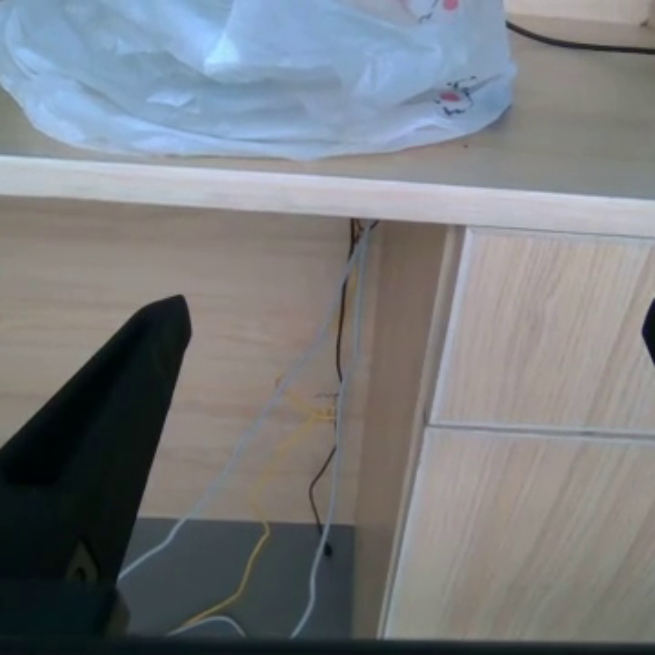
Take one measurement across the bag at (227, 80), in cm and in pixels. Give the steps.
Real size ≈ 25.0 cm
Endpoints: (0, 80), (510, 80)
Size in pixels = 510 - 0 = 510 px
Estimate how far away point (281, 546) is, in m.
1.17
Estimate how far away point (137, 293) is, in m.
0.88
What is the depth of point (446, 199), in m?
0.28
